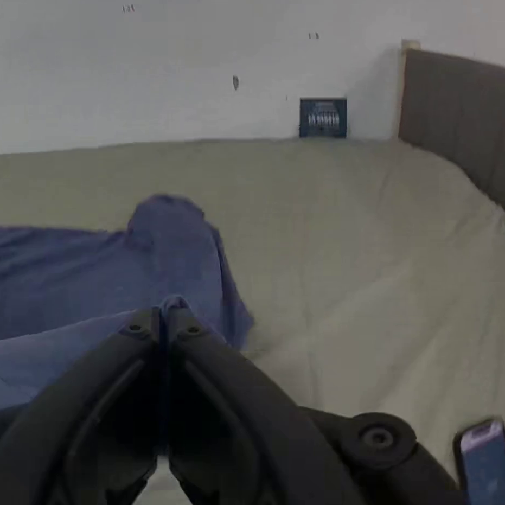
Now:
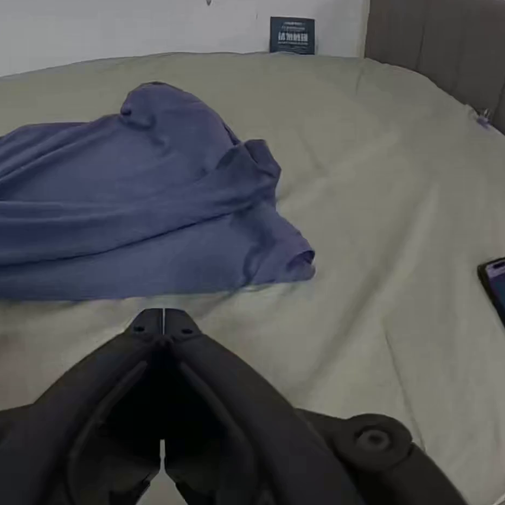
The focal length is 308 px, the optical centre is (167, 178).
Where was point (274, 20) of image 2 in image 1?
[303, 102]
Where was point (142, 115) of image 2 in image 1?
[143, 236]
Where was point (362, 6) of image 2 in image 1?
[396, 80]
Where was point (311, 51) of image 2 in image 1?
[343, 134]
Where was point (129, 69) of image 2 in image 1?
[152, 160]
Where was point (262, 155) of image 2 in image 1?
[239, 317]
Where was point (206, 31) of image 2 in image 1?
[234, 115]
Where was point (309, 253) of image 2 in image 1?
hidden
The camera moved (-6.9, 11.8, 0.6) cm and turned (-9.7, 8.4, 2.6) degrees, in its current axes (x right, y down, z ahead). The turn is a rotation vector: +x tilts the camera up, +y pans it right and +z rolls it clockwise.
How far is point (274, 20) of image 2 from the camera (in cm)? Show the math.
In image 1: (303, 102)
Lens distortion: too large to triangulate
Depth: about 97.0 cm
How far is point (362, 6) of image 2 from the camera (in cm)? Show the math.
In image 1: (396, 80)
Lens distortion: too large to triangulate
Depth: about 89.8 cm
